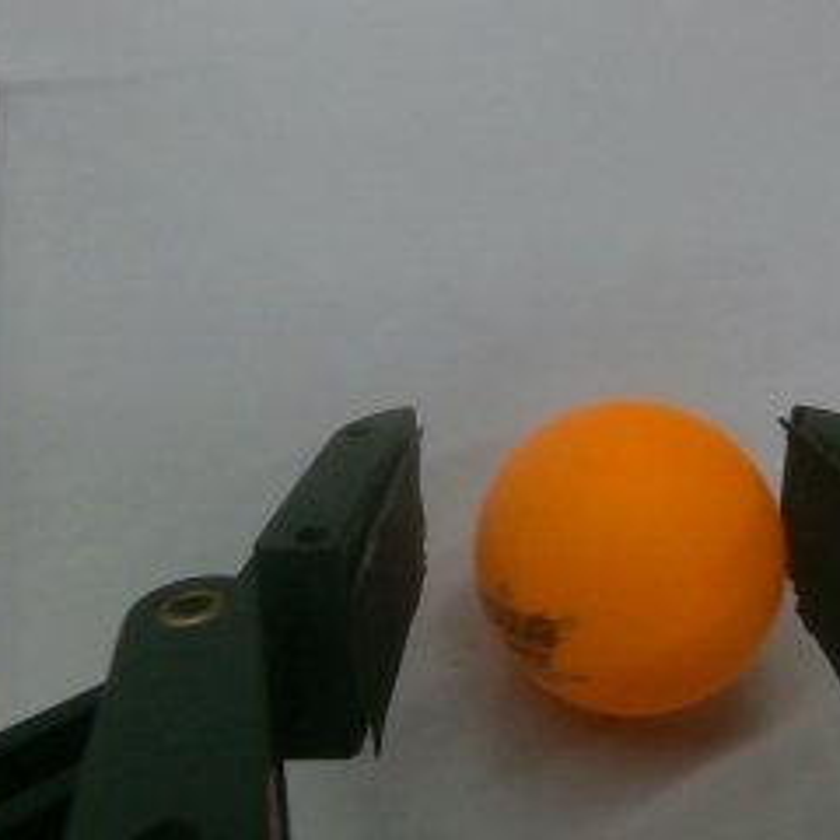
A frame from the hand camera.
Q1. Can the hand, opened 0.02m, get around the orange ball?
A1. No

Q2. What depth would a depth sensor at the camera report for the orange ball? Answer in m. No need to be exact. Just the number.
A2. 0.08

